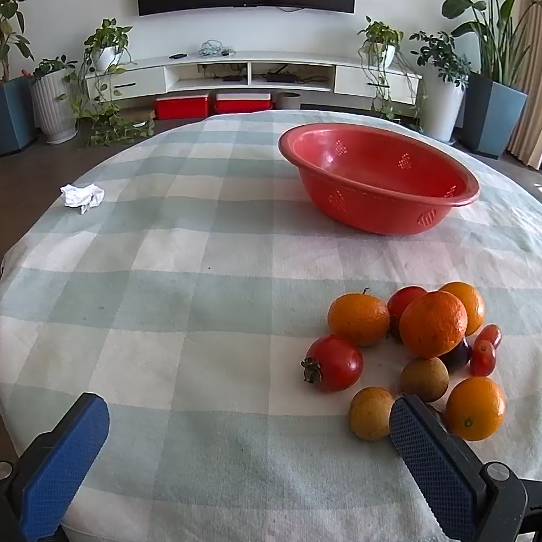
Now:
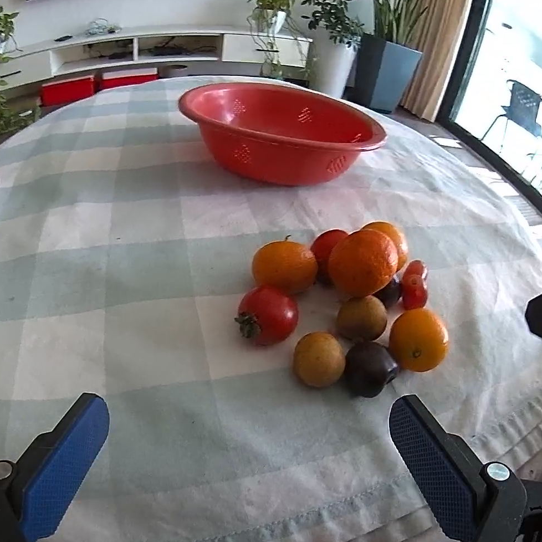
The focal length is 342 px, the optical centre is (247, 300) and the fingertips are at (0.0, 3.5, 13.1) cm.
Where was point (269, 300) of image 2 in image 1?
[335, 350]
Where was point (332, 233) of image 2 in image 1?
[411, 290]
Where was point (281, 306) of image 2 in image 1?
[346, 357]
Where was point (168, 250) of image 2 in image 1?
[254, 287]
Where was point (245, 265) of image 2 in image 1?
[323, 311]
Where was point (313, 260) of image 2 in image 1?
[386, 316]
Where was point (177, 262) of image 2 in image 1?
[260, 299]
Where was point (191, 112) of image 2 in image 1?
[290, 154]
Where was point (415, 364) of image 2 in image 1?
[466, 433]
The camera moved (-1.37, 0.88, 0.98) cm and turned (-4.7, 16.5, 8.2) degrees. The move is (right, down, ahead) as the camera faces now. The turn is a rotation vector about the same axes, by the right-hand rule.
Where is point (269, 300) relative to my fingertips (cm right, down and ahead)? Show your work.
Match in image 1: (335, 350)
Lens distortion: too large to triangulate
Estimated depth ≈ 17.5 cm
Right of the camera = (x - centre x) × depth / focal length = (269 - 247) × 17.5 / 342 = 1.1 cm
Down from the camera = (y - centre y) × depth / focal length = (300 - 300) × 17.5 / 342 = 0.0 cm
Offset = (right, down, depth) - fingertips = (1.1, 0.0, 17.5) - (0.0, 3.5, 13.1) = (1.1, -3.5, 4.4) cm
Between the fingers? no
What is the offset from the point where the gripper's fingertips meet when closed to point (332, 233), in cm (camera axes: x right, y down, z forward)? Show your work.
Match in image 1: (411, 290)
Lens distortion: too large to triangulate
Estimated depth ≈ 21.4 cm
Right of the camera ≈ 5.5 cm
Down from the camera ≈ -4.3 cm
Offset = (right, down, depth) - fingertips = (5.5, -4.3, 21.4) - (0.0, 3.5, 13.1) = (5.5, -7.8, 8.3) cm
Between the fingers? no
